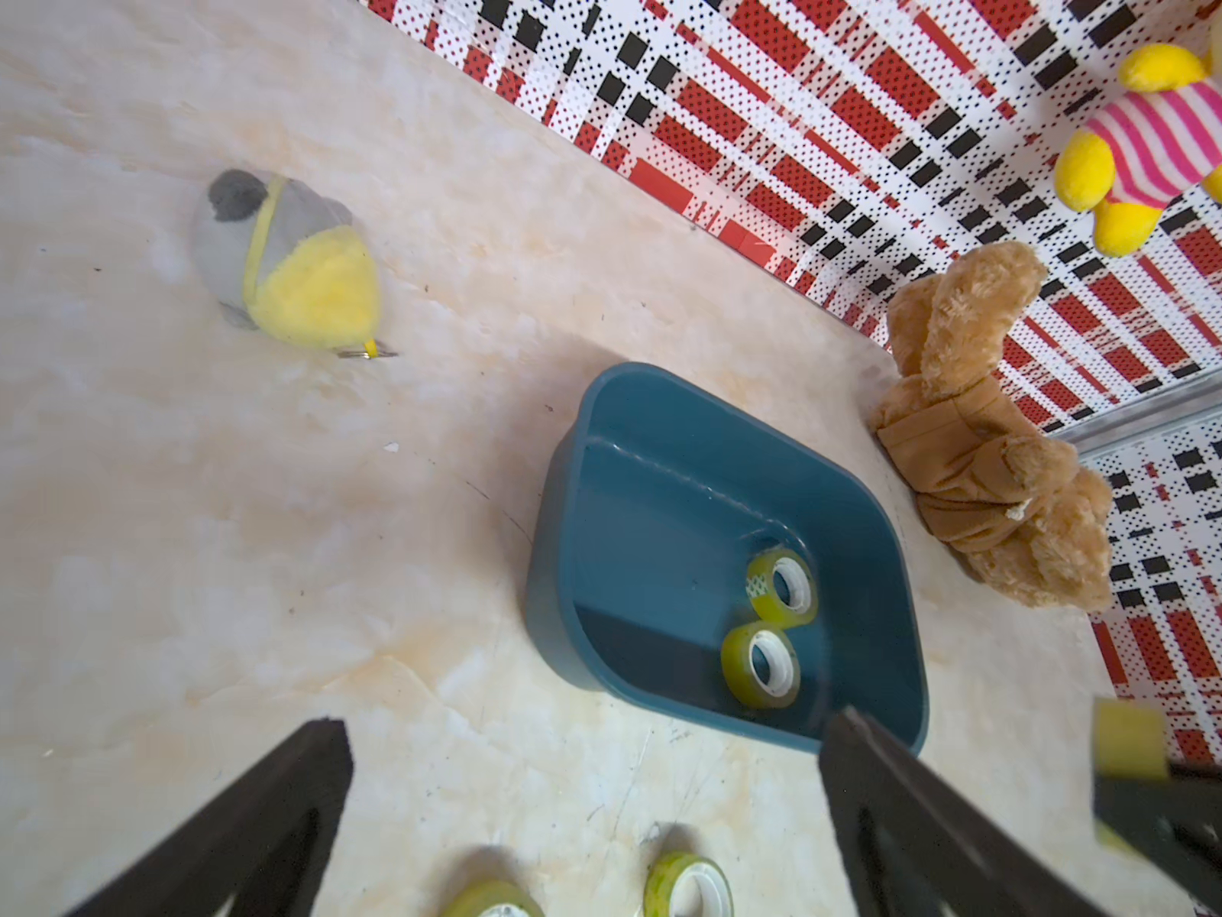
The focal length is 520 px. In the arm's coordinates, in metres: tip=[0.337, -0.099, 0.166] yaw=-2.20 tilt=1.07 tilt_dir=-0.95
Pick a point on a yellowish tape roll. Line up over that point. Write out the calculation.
Yellowish tape roll: pixel (777, 565)
Where the gripper would land: (396, 756)
Error right in the image ≈ 0.230 m
Error up in the image ≈ 0.107 m
Image right, in the arm's axes = (cos(yaw), sin(yaw)) = (cos(-2.20), sin(-2.20)) = (-0.589, -0.808)
Image up, in the arm's axes = (-sin(yaw), cos(yaw)) = (0.808, -0.589)
Move = error right · image right + error up · image up = 0.230 · (-0.589, -0.808) + 0.107 · (0.808, -0.589) = (-0.049, -0.249) m
Target = tip + move = (0.337, -0.099) + (-0.049, -0.249) = (0.288, -0.348) m
Length of the move = √((-0.049)² + (-0.249)²) = 0.254 m
Lined up before the move (within 0.02 m)? 0.254 ≥ 0.02, so no
